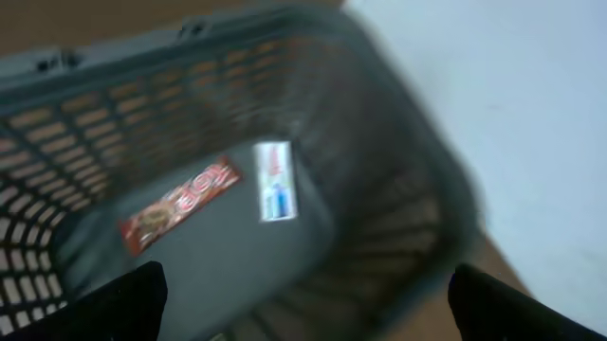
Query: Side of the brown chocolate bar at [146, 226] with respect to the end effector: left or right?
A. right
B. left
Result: B
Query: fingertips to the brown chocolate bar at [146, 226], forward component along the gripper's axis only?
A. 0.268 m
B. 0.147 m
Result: A
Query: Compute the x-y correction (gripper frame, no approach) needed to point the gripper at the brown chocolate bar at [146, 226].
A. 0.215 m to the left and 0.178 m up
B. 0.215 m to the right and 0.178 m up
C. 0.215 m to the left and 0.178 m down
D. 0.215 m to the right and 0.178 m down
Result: C
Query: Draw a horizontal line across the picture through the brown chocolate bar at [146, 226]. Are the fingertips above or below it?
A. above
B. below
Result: B
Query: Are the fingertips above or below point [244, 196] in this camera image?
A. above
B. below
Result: B
